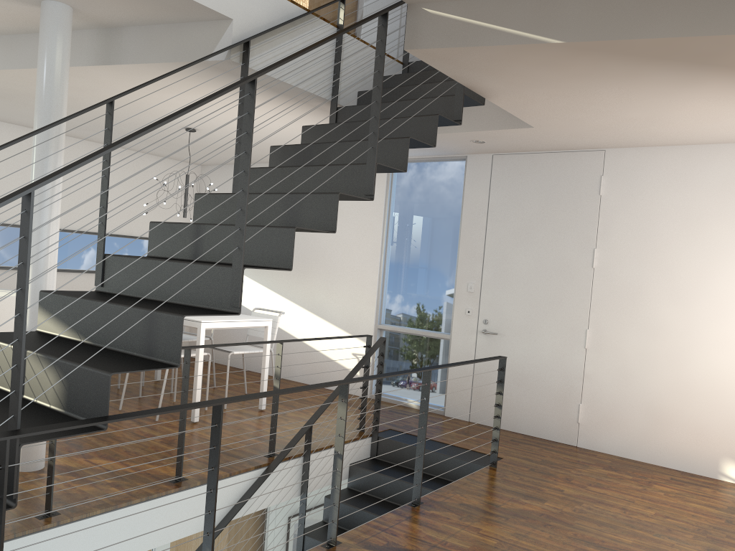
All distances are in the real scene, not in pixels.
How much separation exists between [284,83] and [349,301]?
2712 mm

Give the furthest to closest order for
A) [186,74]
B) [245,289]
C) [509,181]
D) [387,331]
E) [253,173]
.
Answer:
[245,289], [387,331], [509,181], [186,74], [253,173]

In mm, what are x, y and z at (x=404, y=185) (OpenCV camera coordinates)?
(333, -961, 5730)

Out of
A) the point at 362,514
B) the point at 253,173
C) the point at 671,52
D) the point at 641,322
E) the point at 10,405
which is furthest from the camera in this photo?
the point at 641,322

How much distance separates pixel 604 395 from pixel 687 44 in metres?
2.72

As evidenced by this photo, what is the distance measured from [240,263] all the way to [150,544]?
1730 mm

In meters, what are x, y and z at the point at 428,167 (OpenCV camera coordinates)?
(0.53, -1.09, 5.59)

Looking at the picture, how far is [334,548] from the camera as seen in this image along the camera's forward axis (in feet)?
8.85

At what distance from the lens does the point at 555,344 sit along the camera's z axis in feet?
15.8

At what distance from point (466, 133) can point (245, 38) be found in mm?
1783

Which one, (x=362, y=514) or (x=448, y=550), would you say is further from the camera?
(x=362, y=514)

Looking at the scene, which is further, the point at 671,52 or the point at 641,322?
the point at 641,322

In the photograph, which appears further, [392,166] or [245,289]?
[245,289]

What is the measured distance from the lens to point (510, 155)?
506cm

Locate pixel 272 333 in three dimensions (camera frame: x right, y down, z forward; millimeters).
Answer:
(-795, 344, 5317)

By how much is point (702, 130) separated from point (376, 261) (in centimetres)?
284

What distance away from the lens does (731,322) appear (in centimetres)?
414

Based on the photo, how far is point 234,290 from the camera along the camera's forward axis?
2246 mm

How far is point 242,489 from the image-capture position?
11.8 ft

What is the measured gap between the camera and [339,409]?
2.71m

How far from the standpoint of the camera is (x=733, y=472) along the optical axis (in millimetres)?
4116

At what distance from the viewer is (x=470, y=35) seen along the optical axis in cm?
279

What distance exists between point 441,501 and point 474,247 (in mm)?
2440
